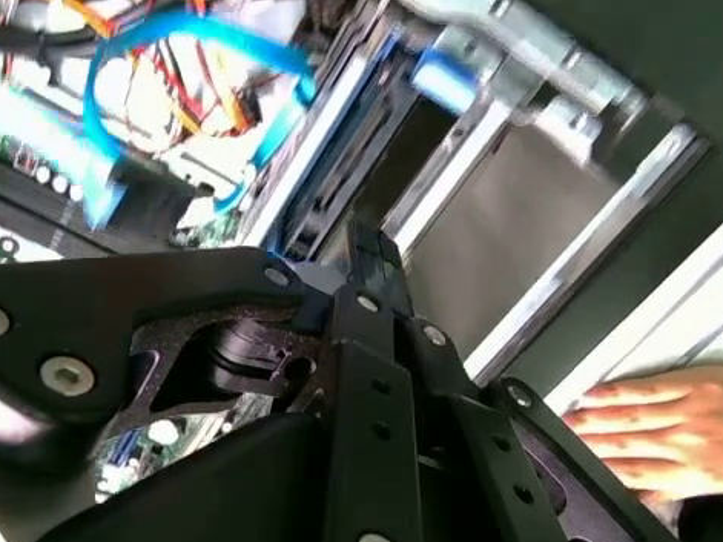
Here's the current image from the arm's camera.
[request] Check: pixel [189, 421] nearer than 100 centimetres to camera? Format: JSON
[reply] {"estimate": true}
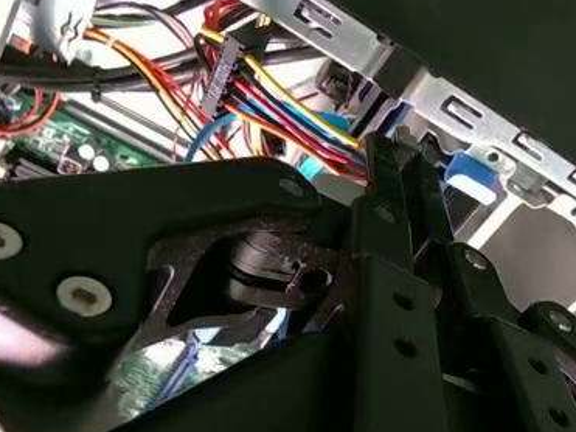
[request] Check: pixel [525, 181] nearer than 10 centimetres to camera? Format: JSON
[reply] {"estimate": false}
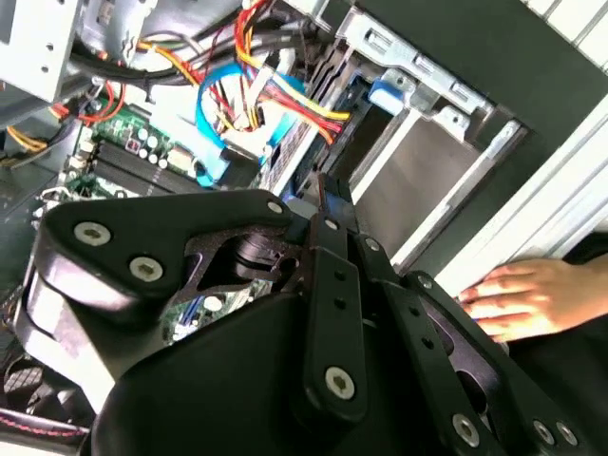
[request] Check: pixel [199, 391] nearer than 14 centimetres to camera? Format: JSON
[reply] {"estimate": true}
